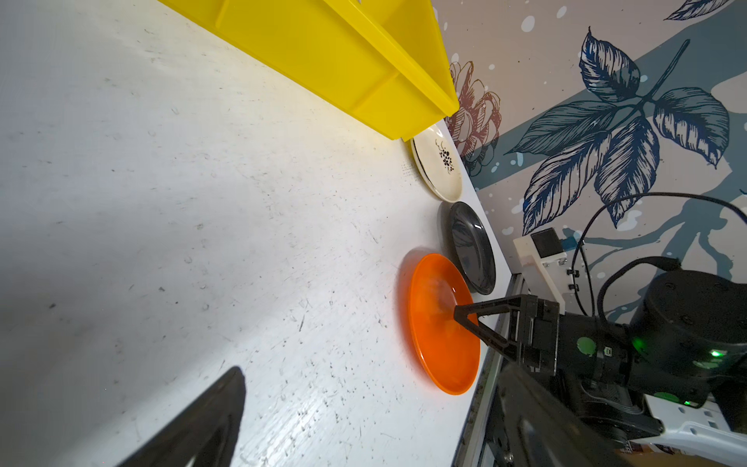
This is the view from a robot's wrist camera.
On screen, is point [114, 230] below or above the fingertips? above
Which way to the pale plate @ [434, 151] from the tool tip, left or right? right
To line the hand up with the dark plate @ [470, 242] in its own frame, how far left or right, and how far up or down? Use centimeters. 17.9cm to the right and 14.0cm down
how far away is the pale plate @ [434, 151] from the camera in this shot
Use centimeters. around 47.8cm
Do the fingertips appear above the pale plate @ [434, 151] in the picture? no
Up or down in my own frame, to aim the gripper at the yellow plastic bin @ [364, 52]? up
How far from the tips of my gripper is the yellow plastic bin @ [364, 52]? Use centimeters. around 25.5cm
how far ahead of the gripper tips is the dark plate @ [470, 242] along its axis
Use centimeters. around 33.9cm
